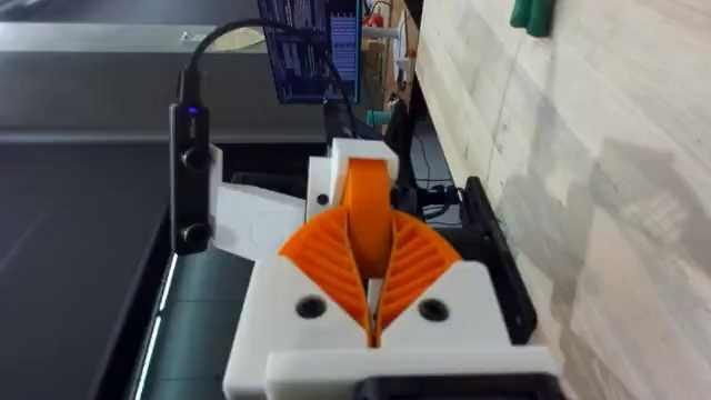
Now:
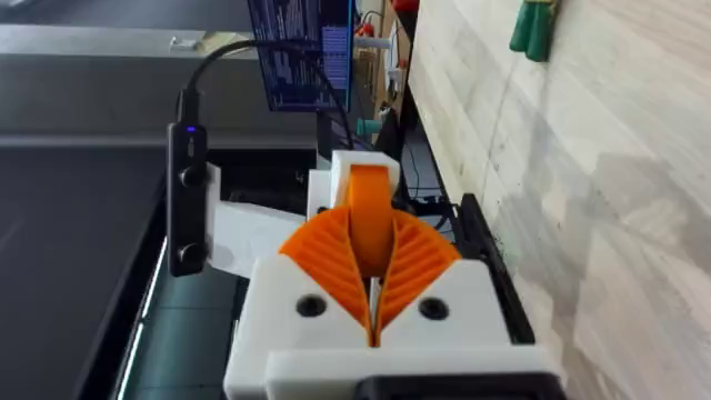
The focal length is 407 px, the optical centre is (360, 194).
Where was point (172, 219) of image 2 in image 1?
[175, 200]
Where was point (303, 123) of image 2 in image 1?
[312, 116]
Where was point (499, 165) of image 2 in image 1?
[502, 146]
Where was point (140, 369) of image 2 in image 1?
[159, 361]
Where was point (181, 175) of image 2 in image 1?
[183, 156]
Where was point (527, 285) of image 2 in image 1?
[529, 265]
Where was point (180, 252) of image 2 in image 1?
[183, 232]
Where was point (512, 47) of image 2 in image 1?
[513, 22]
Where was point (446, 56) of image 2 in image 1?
[450, 39]
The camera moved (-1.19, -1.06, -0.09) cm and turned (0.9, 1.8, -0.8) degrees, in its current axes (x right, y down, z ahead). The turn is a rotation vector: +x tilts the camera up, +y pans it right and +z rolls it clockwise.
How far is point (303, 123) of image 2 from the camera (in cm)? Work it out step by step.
In image 1: (312, 116)
Lens distortion: small
With the camera's turn undone = (312, 116) rotated by (-0.9, -1.8, 0.8) degrees = (300, 122)
Shift in x = 300 - 303 = -3 px, too small to triangulate
Estimated depth: about 312.1 cm
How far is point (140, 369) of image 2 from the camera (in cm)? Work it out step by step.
In image 1: (159, 361)
Lens distortion: small
With the camera's turn undone = (159, 361) rotated by (-0.9, -1.8, 0.8) degrees = (139, 368)
Shift in x = 139 - 140 = -1 px, too small to triangulate
Estimated depth: about 299.4 cm
